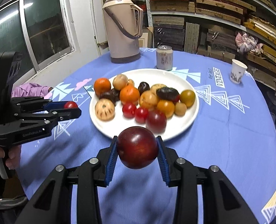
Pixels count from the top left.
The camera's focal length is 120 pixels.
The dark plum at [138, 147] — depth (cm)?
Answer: Somewhere near 9.2cm.
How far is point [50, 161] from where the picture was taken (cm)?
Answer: It's about 18.7cm away.
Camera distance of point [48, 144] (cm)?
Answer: The depth is 22.0cm.
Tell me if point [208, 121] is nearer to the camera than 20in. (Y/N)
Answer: Y.
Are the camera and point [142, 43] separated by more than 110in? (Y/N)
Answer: N.
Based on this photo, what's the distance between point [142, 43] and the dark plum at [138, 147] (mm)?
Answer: Roughly 1467mm in a straight line.
